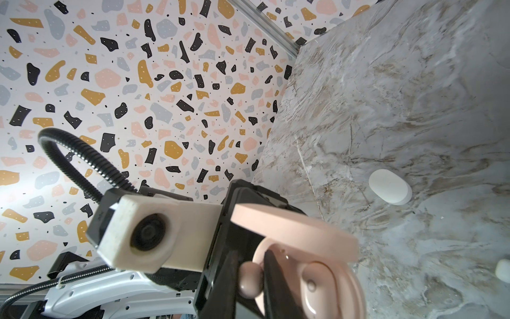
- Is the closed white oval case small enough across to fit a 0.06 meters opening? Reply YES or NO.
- YES
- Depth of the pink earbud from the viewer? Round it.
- 0.08 meters
